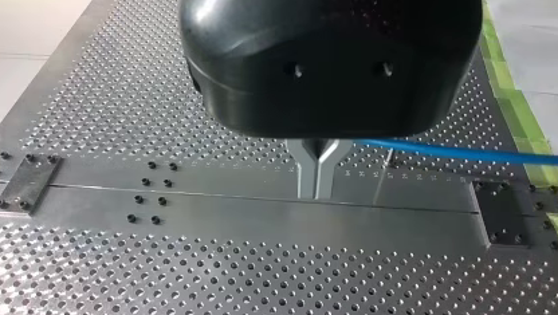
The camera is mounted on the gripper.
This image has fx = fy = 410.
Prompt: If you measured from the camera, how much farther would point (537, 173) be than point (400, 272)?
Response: About 0.104 meters

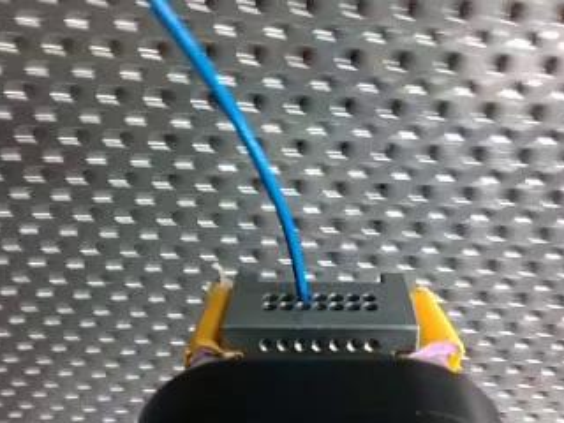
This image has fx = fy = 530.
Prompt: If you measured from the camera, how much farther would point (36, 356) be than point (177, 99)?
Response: About 0.086 meters

